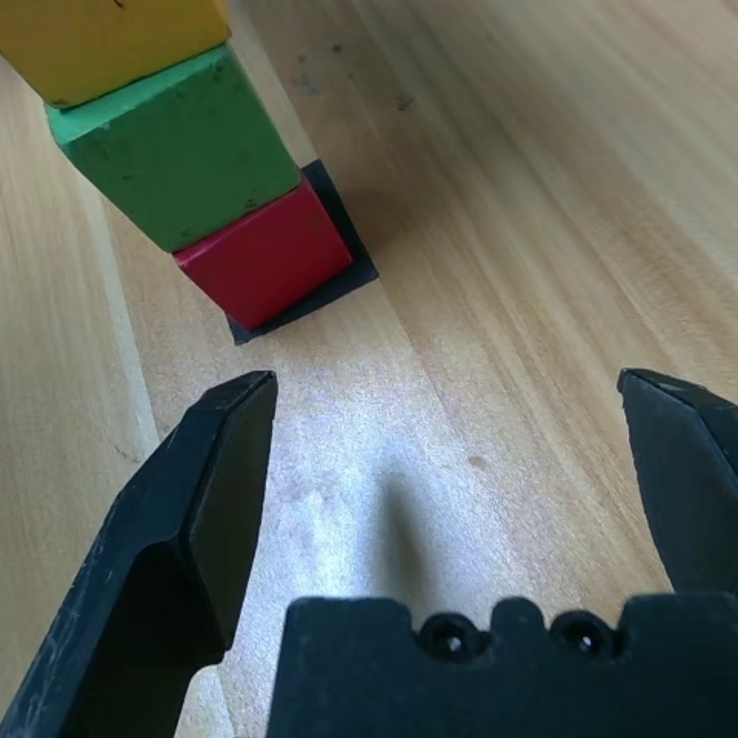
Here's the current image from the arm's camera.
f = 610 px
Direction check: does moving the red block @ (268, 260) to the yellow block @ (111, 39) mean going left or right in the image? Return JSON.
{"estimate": "left"}
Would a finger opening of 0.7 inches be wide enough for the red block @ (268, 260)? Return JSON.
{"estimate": false}
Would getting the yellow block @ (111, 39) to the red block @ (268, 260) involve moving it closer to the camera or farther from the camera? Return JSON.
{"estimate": "farther"}
